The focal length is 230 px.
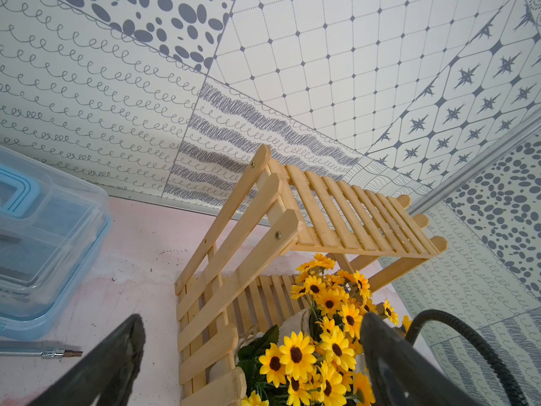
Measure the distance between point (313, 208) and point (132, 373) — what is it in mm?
176

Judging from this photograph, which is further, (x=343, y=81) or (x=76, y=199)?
(x=343, y=81)

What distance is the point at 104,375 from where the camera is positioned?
0.222ft

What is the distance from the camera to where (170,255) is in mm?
410

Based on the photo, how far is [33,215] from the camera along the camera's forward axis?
22.1 cm

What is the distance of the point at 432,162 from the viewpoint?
0.686m

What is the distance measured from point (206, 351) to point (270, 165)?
0.209 meters

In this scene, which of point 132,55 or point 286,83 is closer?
point 132,55

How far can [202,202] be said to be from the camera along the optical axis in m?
0.544

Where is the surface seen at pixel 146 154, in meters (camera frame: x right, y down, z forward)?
(-0.239, -0.087, 0.416)

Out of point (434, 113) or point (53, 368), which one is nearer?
point (53, 368)

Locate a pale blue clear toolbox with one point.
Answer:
[2,228]

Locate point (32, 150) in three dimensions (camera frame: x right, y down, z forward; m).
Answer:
(-0.407, -0.083, 0.352)

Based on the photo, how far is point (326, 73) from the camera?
0.408 meters

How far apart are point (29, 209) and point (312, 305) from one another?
1.104ft

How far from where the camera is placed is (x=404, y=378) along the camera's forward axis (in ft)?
0.246

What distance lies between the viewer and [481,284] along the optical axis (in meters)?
0.690

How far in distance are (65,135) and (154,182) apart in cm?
16.3

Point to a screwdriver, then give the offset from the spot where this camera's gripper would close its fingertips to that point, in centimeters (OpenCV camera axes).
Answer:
(2, 351), offset (-28.2, 10.2, 12.8)
